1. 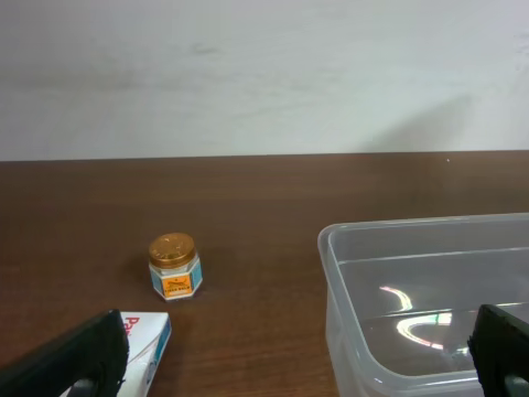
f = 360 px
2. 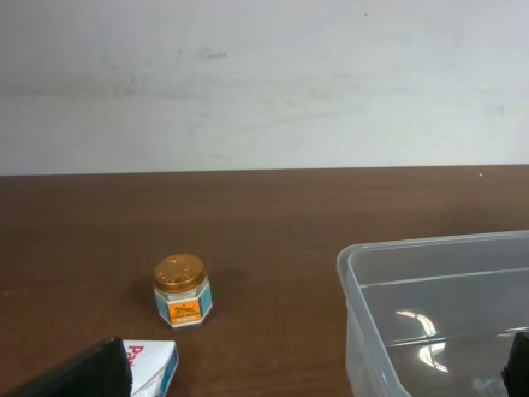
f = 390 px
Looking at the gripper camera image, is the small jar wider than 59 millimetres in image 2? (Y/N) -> N.
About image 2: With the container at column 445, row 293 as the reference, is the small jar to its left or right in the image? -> left
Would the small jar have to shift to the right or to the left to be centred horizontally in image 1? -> right
